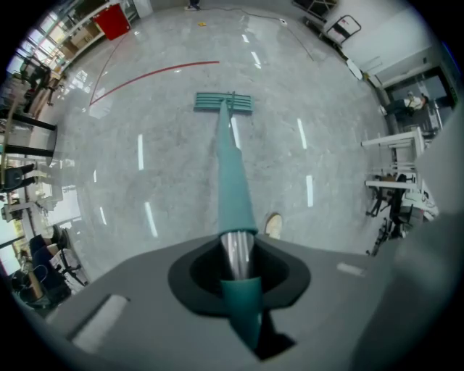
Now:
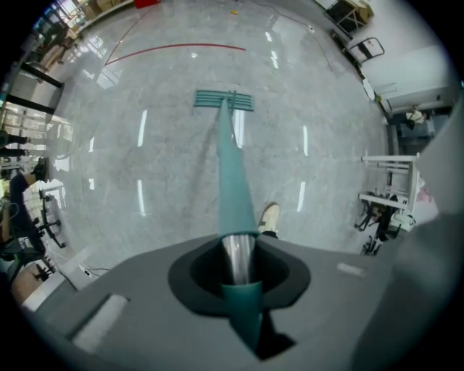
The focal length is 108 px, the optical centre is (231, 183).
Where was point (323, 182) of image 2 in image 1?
[324, 181]
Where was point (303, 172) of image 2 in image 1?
[301, 176]
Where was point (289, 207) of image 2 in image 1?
[292, 213]
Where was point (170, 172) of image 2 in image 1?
[169, 202]
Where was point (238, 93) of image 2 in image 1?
[218, 111]
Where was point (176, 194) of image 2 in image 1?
[179, 221]
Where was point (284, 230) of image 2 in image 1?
[290, 237]
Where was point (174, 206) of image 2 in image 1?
[179, 232]
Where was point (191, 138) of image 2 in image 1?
[182, 167]
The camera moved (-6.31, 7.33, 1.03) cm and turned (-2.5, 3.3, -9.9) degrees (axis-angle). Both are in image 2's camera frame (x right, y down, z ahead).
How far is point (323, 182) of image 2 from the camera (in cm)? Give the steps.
Same point in image 1: (324, 181)
Lens distortion: too large to triangulate
Depth ≈ 70.0 cm
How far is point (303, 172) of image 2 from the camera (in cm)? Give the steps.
Same point in image 1: (301, 176)
Lens distortion: too large to triangulate
Depth ≈ 64.8 cm
